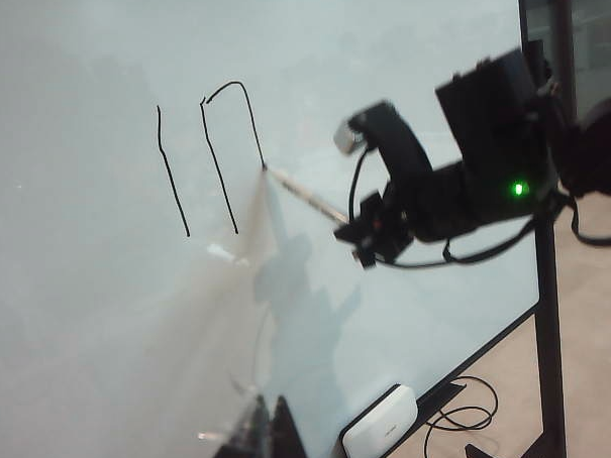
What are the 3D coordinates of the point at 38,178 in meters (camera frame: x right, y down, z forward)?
(-0.219, -0.042, 0.381)

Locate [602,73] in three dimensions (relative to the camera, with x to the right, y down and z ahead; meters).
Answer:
(2.280, -1.199, 3.494)

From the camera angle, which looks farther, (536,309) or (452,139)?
(536,309)

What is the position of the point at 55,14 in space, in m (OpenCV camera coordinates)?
(-0.199, -0.171, 0.368)

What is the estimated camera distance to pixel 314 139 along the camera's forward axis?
20.94 inches

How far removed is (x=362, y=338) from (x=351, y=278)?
3.54 inches

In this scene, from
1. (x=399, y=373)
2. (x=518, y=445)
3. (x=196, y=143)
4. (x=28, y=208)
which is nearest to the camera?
(x=28, y=208)

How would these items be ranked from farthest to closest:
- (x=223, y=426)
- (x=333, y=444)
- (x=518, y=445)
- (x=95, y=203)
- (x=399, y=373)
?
1. (x=518, y=445)
2. (x=399, y=373)
3. (x=333, y=444)
4. (x=223, y=426)
5. (x=95, y=203)

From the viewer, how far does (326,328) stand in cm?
58.7

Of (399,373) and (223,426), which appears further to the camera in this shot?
(399,373)

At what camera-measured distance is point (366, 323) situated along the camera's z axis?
626 mm

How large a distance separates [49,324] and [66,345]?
2.5 cm

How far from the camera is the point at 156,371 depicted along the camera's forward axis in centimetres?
46.7

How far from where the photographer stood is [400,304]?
2.163 feet

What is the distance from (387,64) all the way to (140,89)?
308 millimetres

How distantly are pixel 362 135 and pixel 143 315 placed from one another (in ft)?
0.887

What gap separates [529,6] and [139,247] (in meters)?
0.707

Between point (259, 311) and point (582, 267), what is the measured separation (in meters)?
2.150

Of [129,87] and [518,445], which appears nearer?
[129,87]

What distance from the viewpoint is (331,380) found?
1.988ft

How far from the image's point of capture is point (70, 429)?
429 mm

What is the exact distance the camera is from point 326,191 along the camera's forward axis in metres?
0.553

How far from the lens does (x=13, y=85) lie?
0.361m
